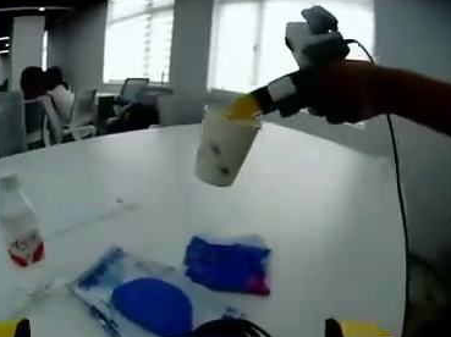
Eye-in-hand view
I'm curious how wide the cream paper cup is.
5.9 centimeters
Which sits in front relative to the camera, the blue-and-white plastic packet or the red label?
The red label
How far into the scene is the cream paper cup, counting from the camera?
28.2 centimeters
